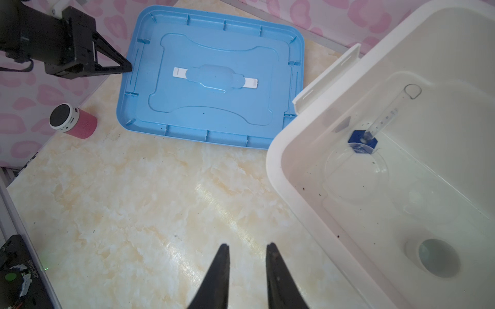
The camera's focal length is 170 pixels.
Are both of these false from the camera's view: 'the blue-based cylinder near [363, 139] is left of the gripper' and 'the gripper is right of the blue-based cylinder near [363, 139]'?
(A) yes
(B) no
A
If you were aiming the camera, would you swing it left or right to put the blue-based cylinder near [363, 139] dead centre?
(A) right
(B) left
A
